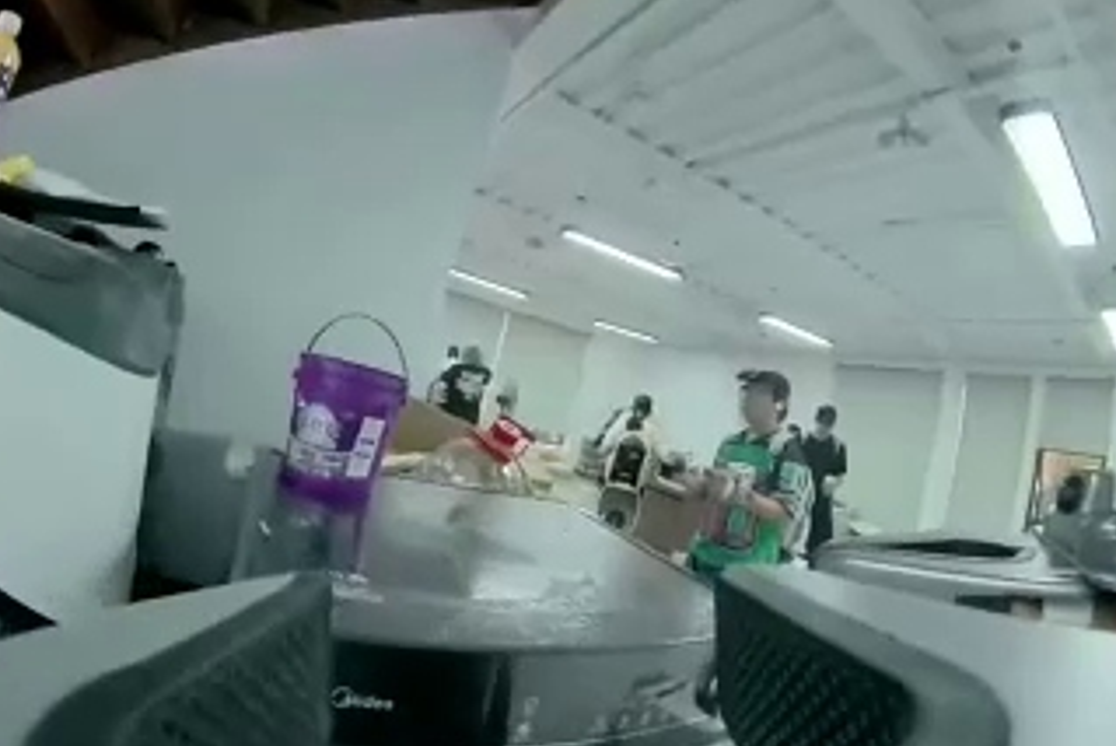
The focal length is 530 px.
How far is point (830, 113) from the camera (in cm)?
219.8
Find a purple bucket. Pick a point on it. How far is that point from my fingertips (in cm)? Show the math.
Where the fingertips would meet: at (553, 563), depth ≈ 11.0 cm
Purple bucket: at (344, 404), depth ≈ 66.8 cm
Ahead = object depth − fingertip depth = 66.8 − 11.0 = 55.8 cm
Right of the fingertips ≈ -23.4 cm
Down from the fingertips ≈ 5.7 cm
Straight-line distance = √(ahead² + right² + down²) = √(55.8² + (-23.4)² + 5.7²) = 60.8 cm
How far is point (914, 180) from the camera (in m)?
2.40
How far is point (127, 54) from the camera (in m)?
1.31
